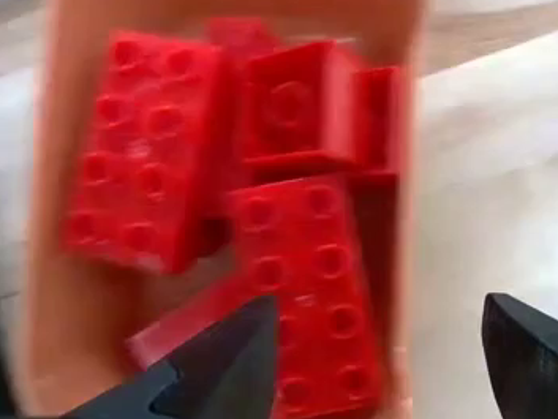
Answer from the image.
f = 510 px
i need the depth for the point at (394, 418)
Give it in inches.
~5.1 inches
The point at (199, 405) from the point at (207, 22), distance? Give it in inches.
~6.1 inches
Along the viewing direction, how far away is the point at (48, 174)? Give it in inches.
~5.9 inches
